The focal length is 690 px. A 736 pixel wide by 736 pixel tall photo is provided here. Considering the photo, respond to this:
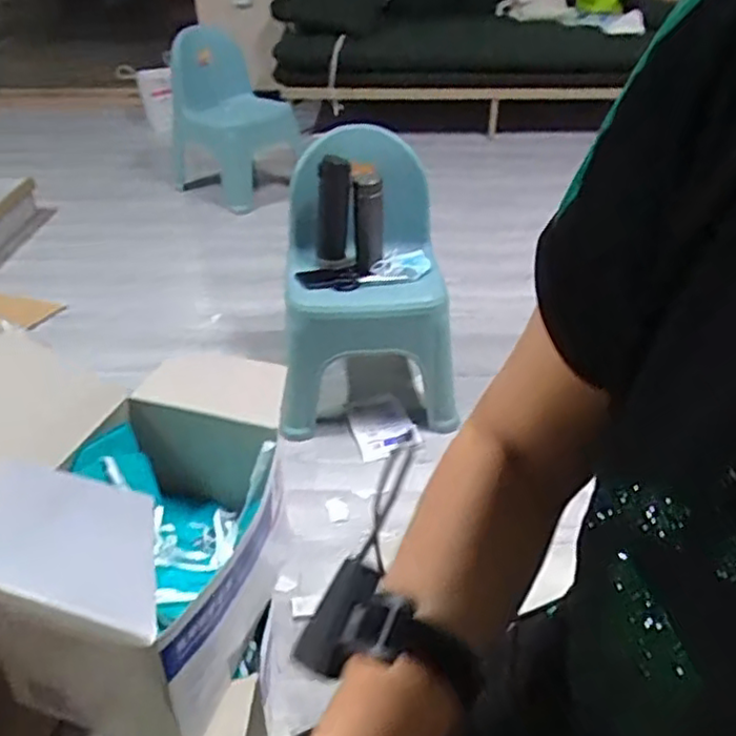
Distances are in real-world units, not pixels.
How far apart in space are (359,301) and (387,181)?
0.322 m

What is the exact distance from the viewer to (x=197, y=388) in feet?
2.560

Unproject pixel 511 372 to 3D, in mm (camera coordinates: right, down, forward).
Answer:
(82, 3, 396)

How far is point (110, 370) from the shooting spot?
1.758 meters

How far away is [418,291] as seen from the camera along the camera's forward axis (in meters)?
1.536

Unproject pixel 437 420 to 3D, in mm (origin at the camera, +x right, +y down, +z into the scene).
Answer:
(161, 120, 1597)

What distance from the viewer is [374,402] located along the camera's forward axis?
1699mm

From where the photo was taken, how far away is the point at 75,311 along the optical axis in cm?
202.3

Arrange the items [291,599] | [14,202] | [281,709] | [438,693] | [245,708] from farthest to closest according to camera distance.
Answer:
[14,202] → [291,599] → [281,709] → [245,708] → [438,693]

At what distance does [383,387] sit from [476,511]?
1342 mm

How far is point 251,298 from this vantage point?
2188 mm

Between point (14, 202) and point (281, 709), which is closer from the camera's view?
point (281, 709)

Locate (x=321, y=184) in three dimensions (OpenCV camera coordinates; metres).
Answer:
(-0.105, -0.412, 1.553)

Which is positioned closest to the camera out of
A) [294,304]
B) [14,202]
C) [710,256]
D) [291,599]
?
[710,256]

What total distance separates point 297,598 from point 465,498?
91.4 centimetres

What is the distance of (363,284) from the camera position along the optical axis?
1.532 meters

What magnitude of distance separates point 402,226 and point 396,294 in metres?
0.222

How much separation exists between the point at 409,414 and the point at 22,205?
68.76 inches

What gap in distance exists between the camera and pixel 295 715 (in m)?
1.039

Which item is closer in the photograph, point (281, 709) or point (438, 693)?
point (438, 693)

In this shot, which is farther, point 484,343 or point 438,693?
point 484,343

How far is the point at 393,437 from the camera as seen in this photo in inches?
62.28

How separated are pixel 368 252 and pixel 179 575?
41.88 inches
